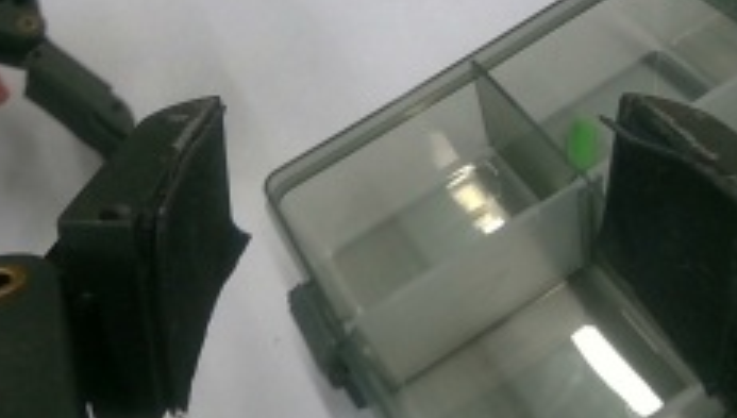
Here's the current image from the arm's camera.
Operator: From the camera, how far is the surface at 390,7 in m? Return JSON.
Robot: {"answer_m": 0.262}
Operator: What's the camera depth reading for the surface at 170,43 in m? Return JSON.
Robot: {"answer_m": 0.289}
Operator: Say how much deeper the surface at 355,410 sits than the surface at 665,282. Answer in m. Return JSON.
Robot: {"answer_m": 0.093}
